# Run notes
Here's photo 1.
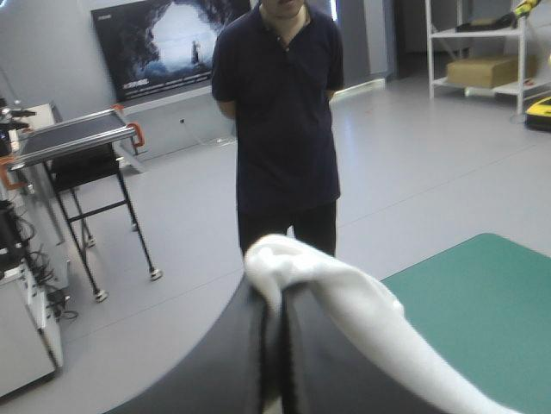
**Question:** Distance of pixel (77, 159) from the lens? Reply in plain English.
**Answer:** The image puts pixel (77, 159) at a depth of 9.2 feet.

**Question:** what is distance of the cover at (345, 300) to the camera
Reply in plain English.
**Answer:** The cover at (345, 300) is at a depth of 0.4 feet.

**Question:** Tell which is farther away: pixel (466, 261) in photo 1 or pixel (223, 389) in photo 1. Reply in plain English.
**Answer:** Seen from the camera, of pixel (466, 261) in photo 1 and pixel (223, 389) in photo 1 the further one is pixel (466, 261) in photo 1.

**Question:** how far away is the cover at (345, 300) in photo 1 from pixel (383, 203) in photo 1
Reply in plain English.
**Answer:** The 3D distance between pixel (383, 203) in photo 1 and the cover at (345, 300) in photo 1 comes to 10.5 feet.

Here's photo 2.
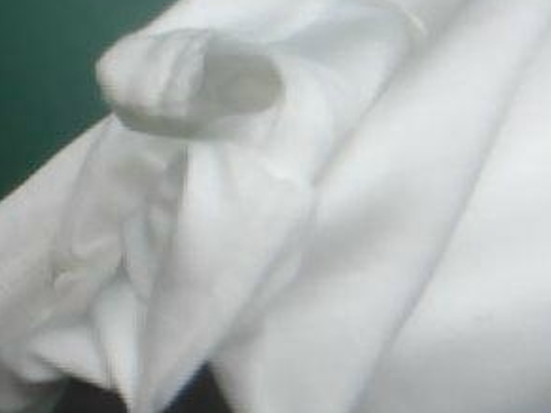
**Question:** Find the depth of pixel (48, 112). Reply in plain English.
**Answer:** In camera coordinates, pixel (48, 112) has a depth of 0.9 feet.

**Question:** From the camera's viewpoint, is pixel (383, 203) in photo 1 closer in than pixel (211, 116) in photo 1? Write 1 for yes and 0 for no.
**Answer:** 1

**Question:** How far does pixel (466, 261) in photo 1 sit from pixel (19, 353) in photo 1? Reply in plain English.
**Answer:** Between pixel (19, 353) in photo 1 and pixel (466, 261) in photo 1, the distance is 7.3 feet.

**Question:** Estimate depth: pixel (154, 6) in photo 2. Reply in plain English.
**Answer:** Pixel (154, 6) in photo 2 has a depth from the camera of 0.9 feet.

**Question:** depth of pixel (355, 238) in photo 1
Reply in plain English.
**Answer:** Relative to the camera, pixel (355, 238) in photo 1 sits at a depth of 9.4 feet.

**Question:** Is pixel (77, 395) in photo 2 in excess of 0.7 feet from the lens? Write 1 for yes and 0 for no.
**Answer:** 0

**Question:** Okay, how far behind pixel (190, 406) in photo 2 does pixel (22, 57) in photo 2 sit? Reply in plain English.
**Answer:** How much farther pixel (22, 57) in photo 2 is than pixel (190, 406) in photo 2 from the camera: 0.6 feet.

